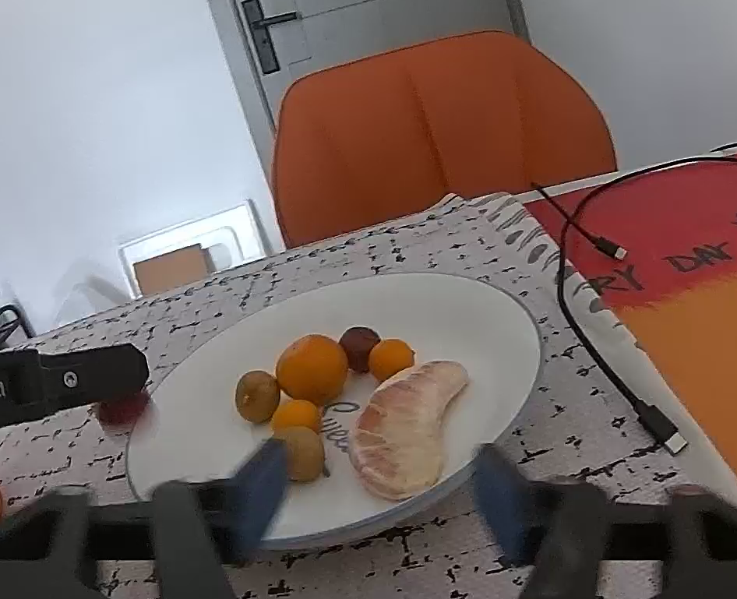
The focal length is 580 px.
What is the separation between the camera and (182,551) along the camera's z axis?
0.228 ft

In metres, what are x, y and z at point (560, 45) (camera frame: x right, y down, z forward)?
(0.523, -0.701, 1.431)

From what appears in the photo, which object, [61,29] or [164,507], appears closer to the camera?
[164,507]

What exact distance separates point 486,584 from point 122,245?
6.007 ft

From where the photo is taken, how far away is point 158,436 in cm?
28.3

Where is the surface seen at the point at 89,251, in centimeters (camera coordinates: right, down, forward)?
(-93.9, -16.4, 179.5)

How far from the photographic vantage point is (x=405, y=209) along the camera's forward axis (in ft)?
2.621

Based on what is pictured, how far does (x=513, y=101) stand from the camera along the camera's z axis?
791 mm

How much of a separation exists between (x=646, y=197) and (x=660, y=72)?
733 mm

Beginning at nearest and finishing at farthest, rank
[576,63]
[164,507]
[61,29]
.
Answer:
[164,507] → [576,63] → [61,29]

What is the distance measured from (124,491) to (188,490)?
0.249 meters

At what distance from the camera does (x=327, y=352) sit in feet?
1.001

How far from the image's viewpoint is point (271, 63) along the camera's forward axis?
161.4cm

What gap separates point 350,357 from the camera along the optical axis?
324mm

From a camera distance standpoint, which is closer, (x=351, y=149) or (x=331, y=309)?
(x=331, y=309)

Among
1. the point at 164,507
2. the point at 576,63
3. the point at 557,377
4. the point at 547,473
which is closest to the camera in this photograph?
the point at 164,507

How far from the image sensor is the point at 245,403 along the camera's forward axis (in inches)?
12.07

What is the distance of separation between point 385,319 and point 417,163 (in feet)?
1.692

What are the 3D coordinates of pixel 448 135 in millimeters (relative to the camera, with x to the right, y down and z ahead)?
(115, -239, 817)

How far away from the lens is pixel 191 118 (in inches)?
65.34

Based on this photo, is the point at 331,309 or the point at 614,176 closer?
the point at 331,309

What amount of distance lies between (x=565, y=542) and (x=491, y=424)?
0.565 ft

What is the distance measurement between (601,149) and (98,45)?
150.9 centimetres
